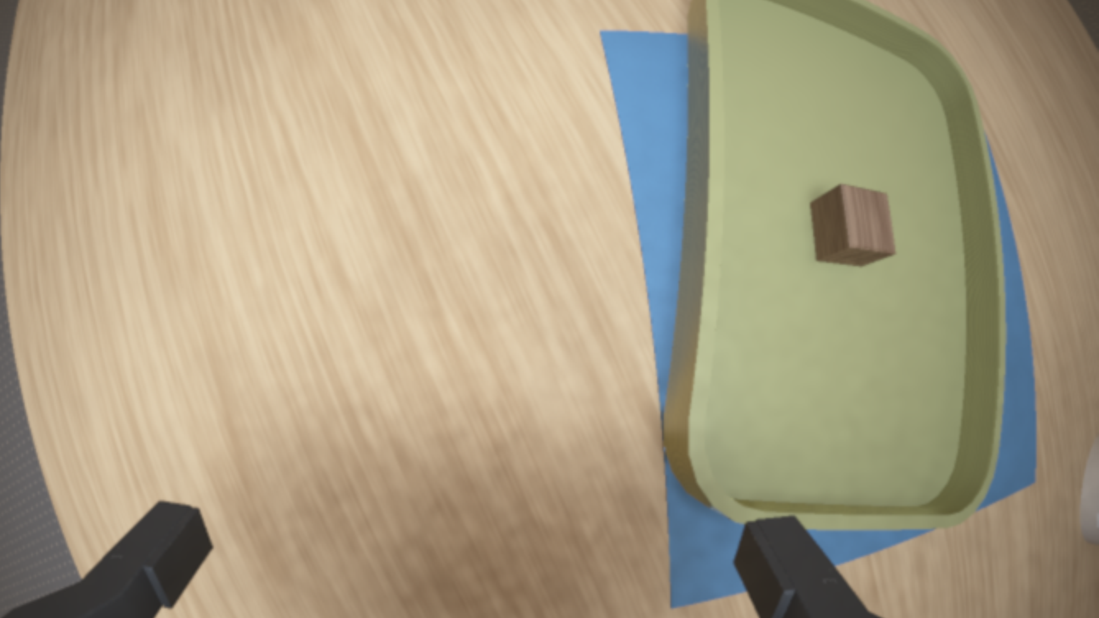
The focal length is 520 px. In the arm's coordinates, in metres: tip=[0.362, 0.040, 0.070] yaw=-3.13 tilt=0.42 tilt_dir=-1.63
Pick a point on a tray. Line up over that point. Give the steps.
Tray: at (805, 329)
Spot straight below the gripper: (479, 470)
Offset right in the picture ≈ 0.135 m
Offset up in the picture ≈ 0.054 m
Picture right, in the arm's axes = (cos(yaw), sin(yaw)) = (cos(-3.13), sin(-3.13)) = (-1.000, -0.012)
Picture up, in the arm's axes = (-sin(yaw), cos(yaw)) = (0.012, -1.000)
Move = offset right * picture right + offset up * picture up = 0.135 * (-1.000, -0.012) + 0.054 * (0.012, -1.000) = (-0.134, -0.056) m
Goal = tip + move = (0.362, 0.040) + (-0.134, -0.056) = (0.228, -0.016) m
Distance to move = sqrt((-0.134)^2 + (-0.056)^2) = 0.145 m
Lined up before the move (within 0.02 m)? 0.145 >= 0.02, so no
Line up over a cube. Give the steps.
Cube: at (851, 225)
Spot straight below the gripper: (479, 470)
Offset right in the picture ≈ 0.144 m
Offset up in the picture ≈ 0.092 m
Picture right, in the arm's axes = (cos(yaw), sin(yaw)) = (cos(-3.13), sin(-3.13)) = (-1.000, -0.012)
Picture up, in the arm's axes = (-sin(yaw), cos(yaw)) = (0.012, -1.000)
Move = offset right * picture right + offset up * picture up = 0.144 * (-1.000, -0.012) + 0.092 * (0.012, -1.000) = (-0.143, -0.094) m
Goal = tip + move = (0.362, 0.040) + (-0.143, -0.094) = (0.219, -0.054) m
Distance to move = sqrt((-0.143)^2 + (-0.094)^2) = 0.171 m
Lined up before the move (within 0.02 m)? 0.171 >= 0.02, so no
